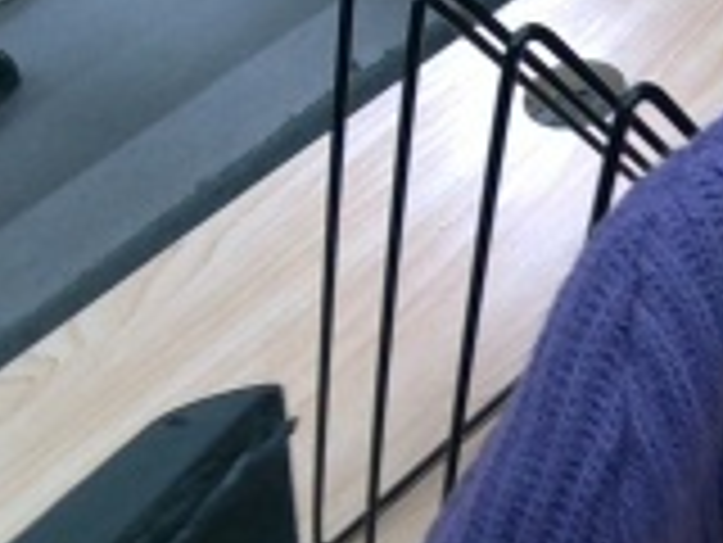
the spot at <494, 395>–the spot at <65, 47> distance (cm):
166.5
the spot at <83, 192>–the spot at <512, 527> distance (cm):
149.6
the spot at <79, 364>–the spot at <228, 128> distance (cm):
115.7
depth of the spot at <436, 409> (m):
0.367
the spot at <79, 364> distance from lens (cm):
45.0
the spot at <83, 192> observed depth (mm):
1583
